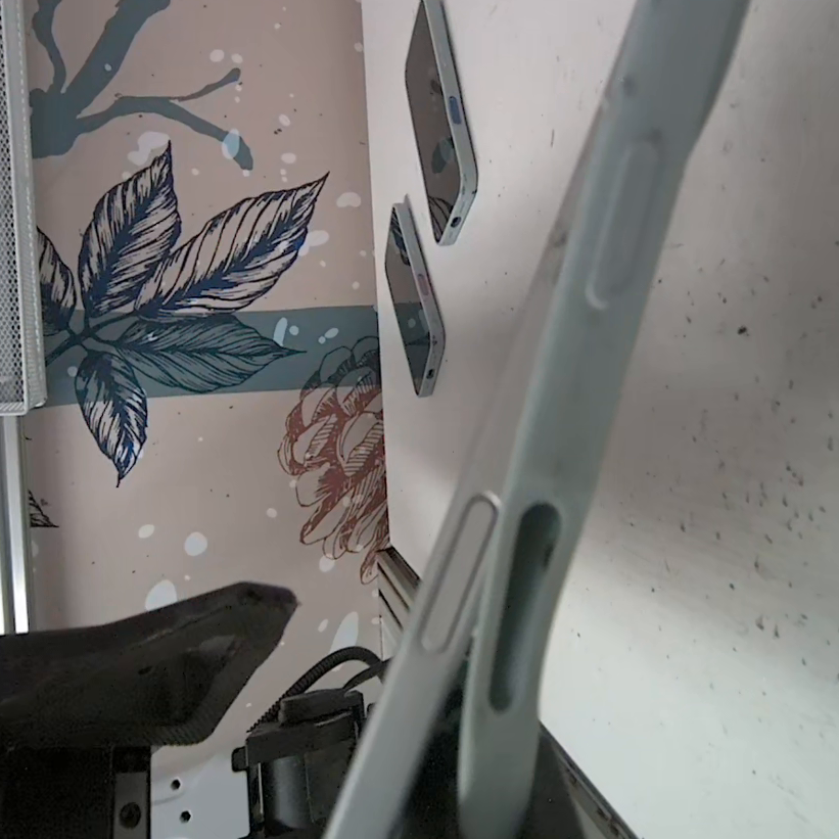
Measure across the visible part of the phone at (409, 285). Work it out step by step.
Physical span ~ 15.1 cm
Opposite edges: (391, 213), (434, 385)
Apparent span = sqrt((434 - 391)**2 + (385 - 213)**2) = 177 px
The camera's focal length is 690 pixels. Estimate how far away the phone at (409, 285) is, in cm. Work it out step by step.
Distance from the camera = focal length * physical span / apparent span = 690 * 15.1 / 177 = 58.9 cm
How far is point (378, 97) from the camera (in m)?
0.671
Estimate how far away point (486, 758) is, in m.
0.072
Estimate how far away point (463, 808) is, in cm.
7.2
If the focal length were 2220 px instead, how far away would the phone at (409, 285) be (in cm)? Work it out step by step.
Distance from the camera = focal length * physical span / apparent span = 2220 * 15.1 / 177 = 189.4 cm
